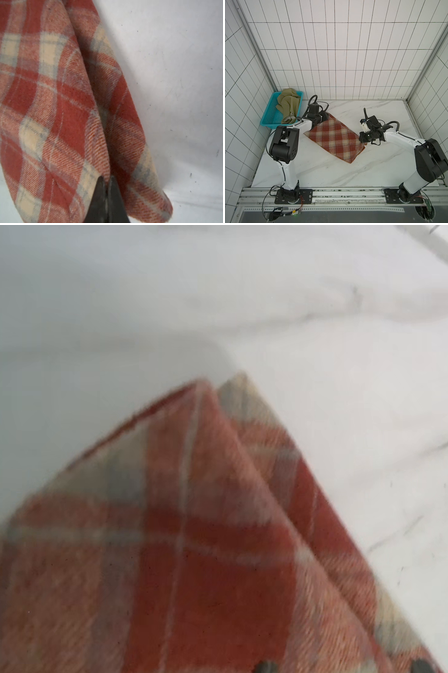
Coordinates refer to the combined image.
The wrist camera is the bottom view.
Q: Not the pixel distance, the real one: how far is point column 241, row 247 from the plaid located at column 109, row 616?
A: 15.4 cm.
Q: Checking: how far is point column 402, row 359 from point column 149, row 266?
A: 14.5 cm.
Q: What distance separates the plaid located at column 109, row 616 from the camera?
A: 14.7 cm.
